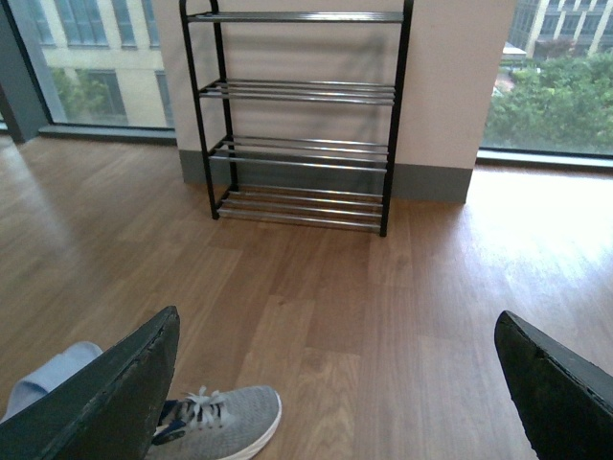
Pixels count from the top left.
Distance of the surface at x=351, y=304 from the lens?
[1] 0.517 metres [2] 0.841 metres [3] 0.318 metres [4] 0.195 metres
2
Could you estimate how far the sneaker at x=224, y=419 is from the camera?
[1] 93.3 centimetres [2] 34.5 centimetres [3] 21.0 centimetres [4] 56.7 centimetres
4
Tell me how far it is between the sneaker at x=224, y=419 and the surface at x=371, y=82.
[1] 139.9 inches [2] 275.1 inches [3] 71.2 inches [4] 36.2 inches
4
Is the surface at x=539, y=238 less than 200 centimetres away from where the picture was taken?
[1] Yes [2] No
1
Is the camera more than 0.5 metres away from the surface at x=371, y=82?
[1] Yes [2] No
1
